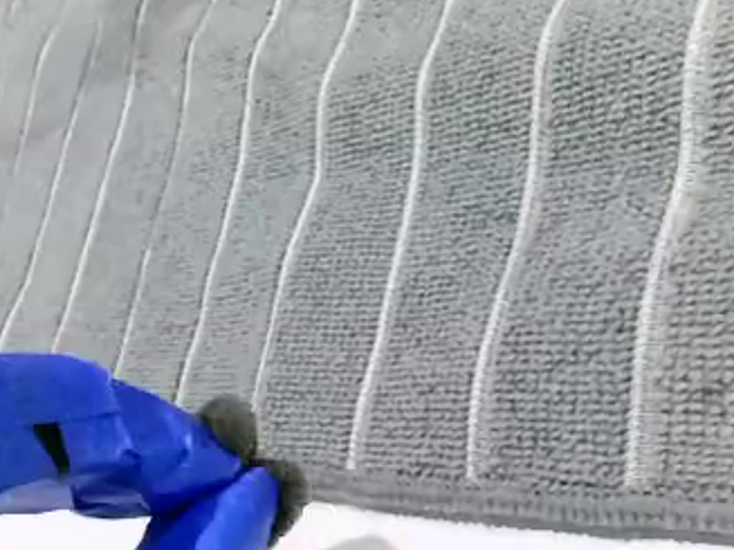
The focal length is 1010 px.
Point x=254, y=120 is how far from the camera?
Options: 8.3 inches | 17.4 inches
8.3 inches
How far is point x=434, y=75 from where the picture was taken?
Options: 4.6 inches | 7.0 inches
7.0 inches
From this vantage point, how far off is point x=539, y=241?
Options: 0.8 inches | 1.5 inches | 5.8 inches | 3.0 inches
5.8 inches
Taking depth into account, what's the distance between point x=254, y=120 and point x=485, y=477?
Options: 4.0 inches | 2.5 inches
4.0 inches
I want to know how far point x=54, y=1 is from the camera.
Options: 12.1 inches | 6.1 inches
12.1 inches
